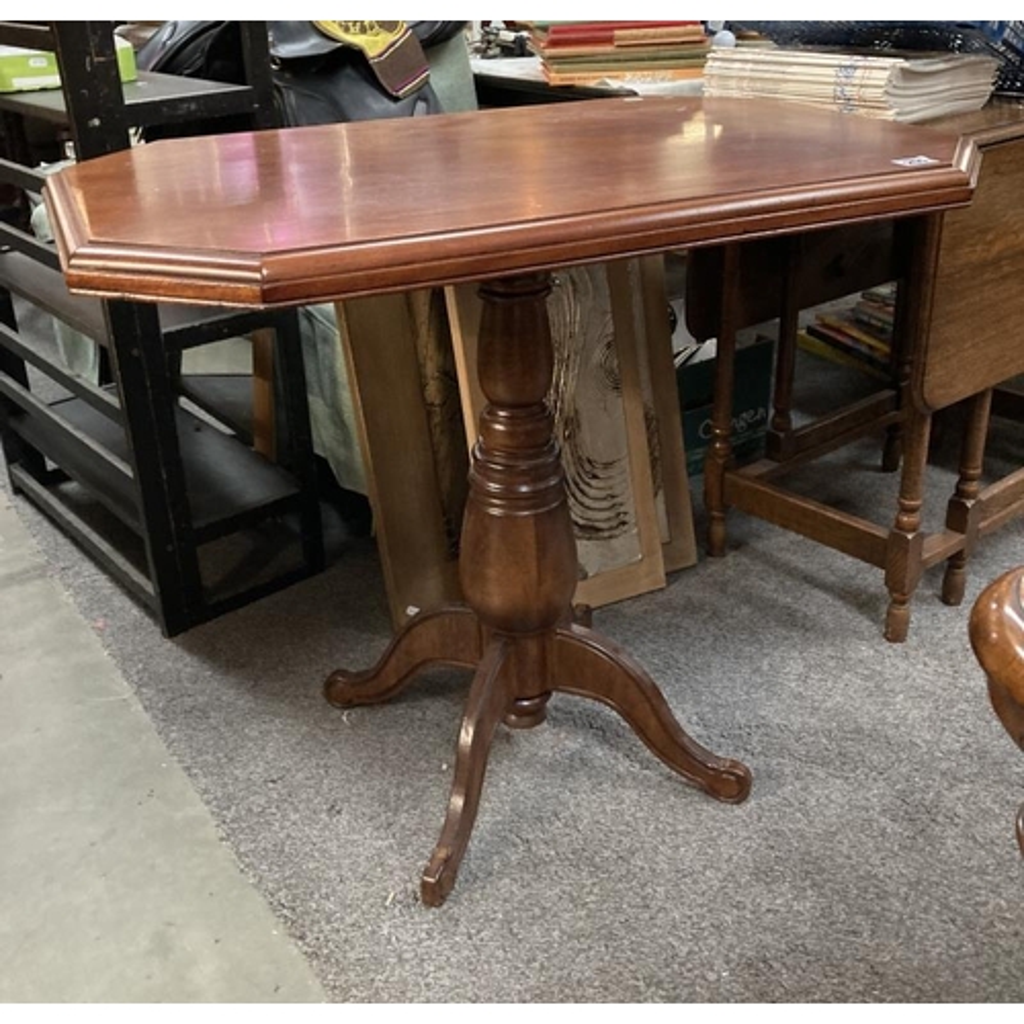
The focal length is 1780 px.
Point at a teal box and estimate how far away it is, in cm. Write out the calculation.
Position in the image: (742, 404)
Endpoints: (687, 472), (769, 338)
Apparent size = sqrt((769 - 687)^2 + (472 - 338)^2) = 157 px
Real size ≈ 28.3 cm
Distance from the camera = focal length * real size / apparent size = 1780 * 28.3 / 157 = 320.9 cm
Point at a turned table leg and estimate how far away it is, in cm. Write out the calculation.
Position in the image: (523, 594)
Endpoints: (449, 889), (504, 281)
Apparent size = sqrt((504 - 449)^2 + (889 - 281)^2) = 610 px
Real size ≈ 77.5 cm
Distance from the camera = focal length * real size / apparent size = 1780 * 77.5 / 610 = 226.1 cm
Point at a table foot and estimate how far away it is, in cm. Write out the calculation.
Position in the image: (470, 771)
Endpoints: (433, 906), (502, 640)
Apparent size = sqrt((502 - 433)^2 + (906 - 640)^2) = 275 px
Real size ≈ 34.7 cm
Distance from the camera = focal length * real size / apparent size = 1780 * 34.7 / 275 = 224.6 cm
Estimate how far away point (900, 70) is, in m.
2.558
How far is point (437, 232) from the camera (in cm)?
176.5
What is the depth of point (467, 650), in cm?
243.9
